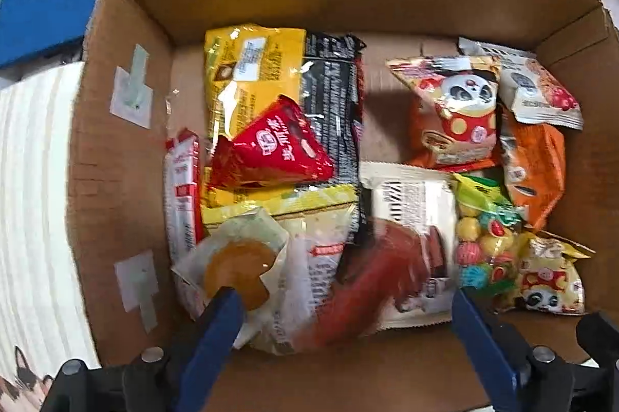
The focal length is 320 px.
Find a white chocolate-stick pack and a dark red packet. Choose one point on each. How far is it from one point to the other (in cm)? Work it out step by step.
White chocolate-stick pack: pixel (409, 215), depth: about 20.4 cm
Dark red packet: pixel (374, 285), depth: about 18.9 cm
Offset in the image plane: about 4.9 cm
Depth offset = 20.4 - 18.9 = 1.5 cm
Distance = sqrt(offset in the image plane^2 + depth offset^2) = sqrt(4.9^2 + 1.5^2) = 5.1 cm
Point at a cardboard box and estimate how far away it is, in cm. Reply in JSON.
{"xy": [103, 142], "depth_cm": 13.3}
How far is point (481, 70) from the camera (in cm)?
18.6
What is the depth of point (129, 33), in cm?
14.0
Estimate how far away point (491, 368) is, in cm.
7.8
